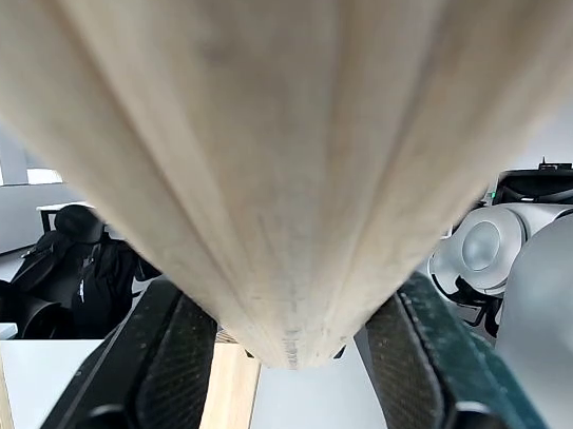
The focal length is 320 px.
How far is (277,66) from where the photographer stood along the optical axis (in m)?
0.04

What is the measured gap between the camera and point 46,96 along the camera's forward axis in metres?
0.04

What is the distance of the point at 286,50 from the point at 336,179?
0.02 m

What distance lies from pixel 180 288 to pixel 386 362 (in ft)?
0.15

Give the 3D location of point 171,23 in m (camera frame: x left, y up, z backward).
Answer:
(0.011, 0.018, -0.032)

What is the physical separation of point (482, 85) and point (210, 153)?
0.106ft

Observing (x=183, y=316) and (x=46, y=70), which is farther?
(x=183, y=316)

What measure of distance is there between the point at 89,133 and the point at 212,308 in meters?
0.04

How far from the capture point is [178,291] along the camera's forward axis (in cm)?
6.8

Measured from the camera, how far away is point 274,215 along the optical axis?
4.7 centimetres

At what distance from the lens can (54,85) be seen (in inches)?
1.44

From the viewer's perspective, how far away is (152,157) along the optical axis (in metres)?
0.04

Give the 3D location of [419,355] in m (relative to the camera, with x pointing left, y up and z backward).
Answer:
(-0.024, -0.025, -0.056)

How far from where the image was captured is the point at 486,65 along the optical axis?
3.6 centimetres

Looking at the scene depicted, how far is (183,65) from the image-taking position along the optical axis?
3.5 centimetres

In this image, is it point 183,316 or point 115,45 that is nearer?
point 115,45

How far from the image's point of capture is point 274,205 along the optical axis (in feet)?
0.15

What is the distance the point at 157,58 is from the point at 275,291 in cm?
4.0

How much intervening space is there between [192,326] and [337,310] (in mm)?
32

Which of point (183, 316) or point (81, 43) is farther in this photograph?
point (183, 316)

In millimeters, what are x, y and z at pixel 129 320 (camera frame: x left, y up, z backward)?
(31, -21, -61)
